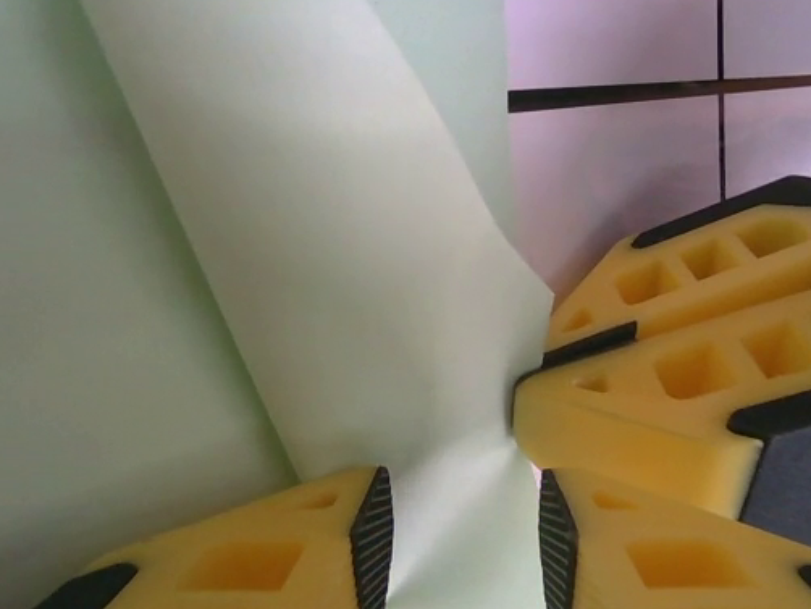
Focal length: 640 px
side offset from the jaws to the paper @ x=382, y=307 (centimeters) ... 1.2 left
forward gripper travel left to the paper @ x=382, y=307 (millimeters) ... 10
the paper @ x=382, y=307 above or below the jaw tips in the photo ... above
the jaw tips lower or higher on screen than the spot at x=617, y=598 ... higher
